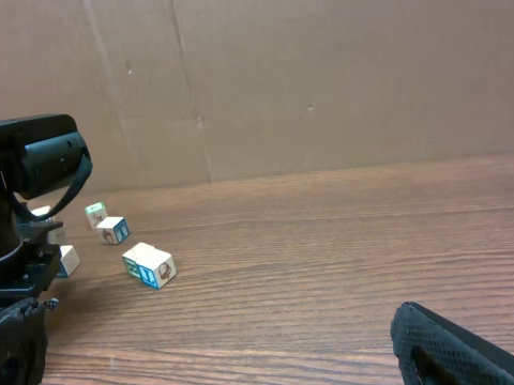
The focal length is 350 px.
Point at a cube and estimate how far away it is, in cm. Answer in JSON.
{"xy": [112, 229], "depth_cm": 50.3}
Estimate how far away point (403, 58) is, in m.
0.515
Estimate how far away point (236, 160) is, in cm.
63.5
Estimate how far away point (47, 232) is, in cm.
36.8
